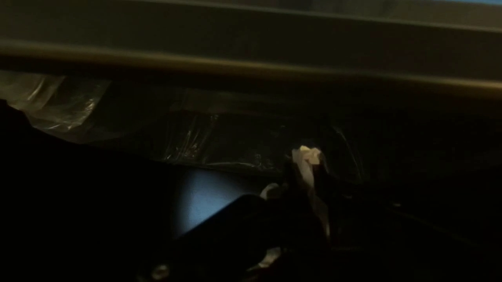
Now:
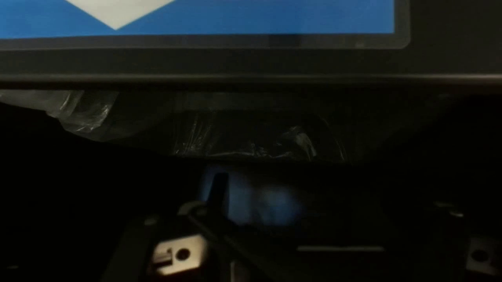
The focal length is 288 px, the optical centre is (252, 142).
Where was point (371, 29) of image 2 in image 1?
out of view
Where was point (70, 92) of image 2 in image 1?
[44, 77]
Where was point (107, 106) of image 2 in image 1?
[93, 100]
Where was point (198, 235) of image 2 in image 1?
on the gripper
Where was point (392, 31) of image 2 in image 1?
out of view
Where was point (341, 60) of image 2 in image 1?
out of view
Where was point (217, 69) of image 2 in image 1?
[360, 64]
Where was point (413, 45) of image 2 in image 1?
out of view
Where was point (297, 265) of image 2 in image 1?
on the gripper
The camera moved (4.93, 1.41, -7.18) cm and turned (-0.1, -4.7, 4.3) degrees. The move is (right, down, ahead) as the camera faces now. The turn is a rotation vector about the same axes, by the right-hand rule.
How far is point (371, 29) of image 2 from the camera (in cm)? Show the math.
Match in image 1: out of view, so can't triangulate
Depth by eye ~ 13.4 cm
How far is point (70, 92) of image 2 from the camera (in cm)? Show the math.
Match in image 1: (44, 77)
Lens distortion: small
Corrected for the turn = (44, 77) rotated by (0.1, 4.7, -4.3) degrees = (74, 94)
Disparity in x = 74 - 70 = 4 px, too small to triangulate
Depth by eye ~ 28.1 cm
